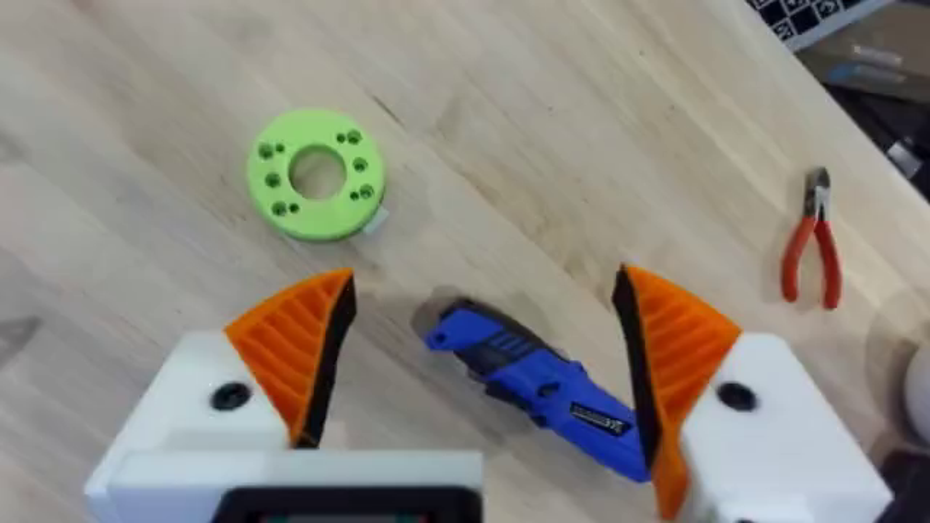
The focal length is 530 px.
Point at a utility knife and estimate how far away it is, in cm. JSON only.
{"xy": [538, 385], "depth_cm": 37.0}
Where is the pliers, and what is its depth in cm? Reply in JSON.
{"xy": [811, 238], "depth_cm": 49.4}
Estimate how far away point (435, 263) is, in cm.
39.5
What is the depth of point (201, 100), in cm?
35.7
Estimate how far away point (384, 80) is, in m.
0.393
